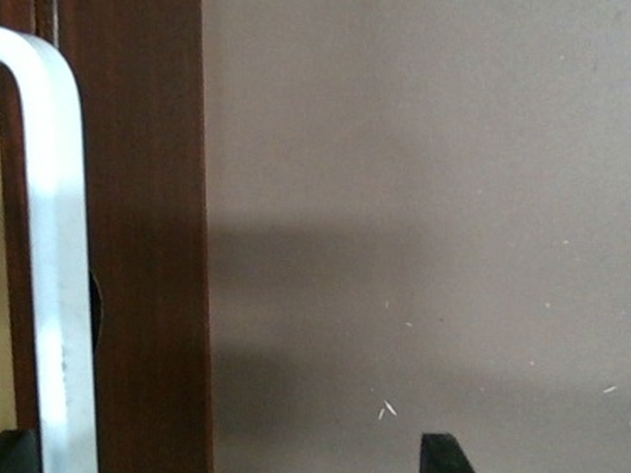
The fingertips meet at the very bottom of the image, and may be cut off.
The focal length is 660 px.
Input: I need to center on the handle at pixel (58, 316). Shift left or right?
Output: left
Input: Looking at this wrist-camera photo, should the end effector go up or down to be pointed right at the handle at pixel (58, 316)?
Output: up
